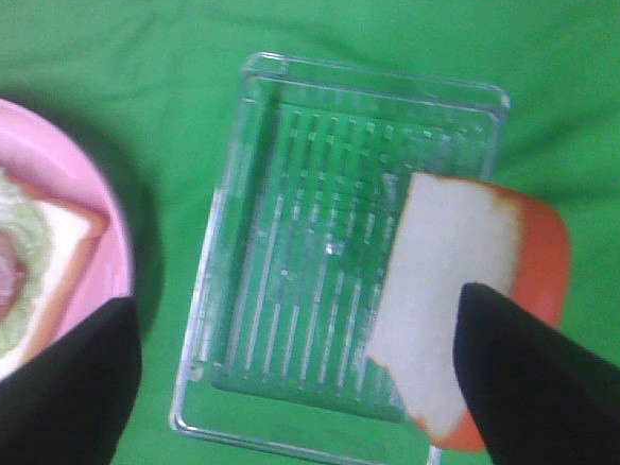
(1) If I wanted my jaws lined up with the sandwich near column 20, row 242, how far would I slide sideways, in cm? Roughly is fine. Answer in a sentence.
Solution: The lateral shift required before the jaws line up with the sandwich near column 20, row 242 is 15 centimetres left.
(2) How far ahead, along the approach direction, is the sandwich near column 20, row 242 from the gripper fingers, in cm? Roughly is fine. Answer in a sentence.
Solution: The axial distance from the jaws to the sandwich near column 20, row 242 is 17 centimetres.
